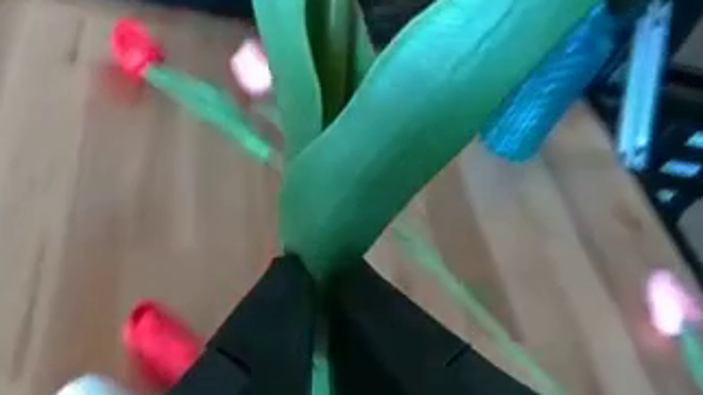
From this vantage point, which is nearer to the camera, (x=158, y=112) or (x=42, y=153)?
(x=42, y=153)

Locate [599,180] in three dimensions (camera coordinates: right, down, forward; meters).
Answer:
(0.213, -0.016, 0.652)

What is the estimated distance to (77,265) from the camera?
0.39 m

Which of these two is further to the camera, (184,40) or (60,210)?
(184,40)

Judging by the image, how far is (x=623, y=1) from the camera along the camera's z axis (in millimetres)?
693

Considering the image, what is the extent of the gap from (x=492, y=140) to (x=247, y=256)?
0.885ft

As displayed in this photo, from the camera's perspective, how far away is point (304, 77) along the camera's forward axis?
0.10 meters

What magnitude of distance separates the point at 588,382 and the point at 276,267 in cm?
42.9

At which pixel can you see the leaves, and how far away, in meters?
(426, 81), 0.095 meters

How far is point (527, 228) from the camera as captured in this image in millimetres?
569

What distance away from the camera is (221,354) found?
7.1 centimetres

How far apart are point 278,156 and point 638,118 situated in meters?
0.37

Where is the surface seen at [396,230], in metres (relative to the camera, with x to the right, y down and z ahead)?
(0.030, 0.023, 0.513)

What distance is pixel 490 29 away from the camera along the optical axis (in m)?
0.09

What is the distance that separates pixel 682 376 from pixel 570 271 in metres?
0.10

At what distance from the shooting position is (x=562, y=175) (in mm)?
637

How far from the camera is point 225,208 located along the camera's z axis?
0.46 metres

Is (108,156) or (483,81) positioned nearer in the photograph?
(483,81)
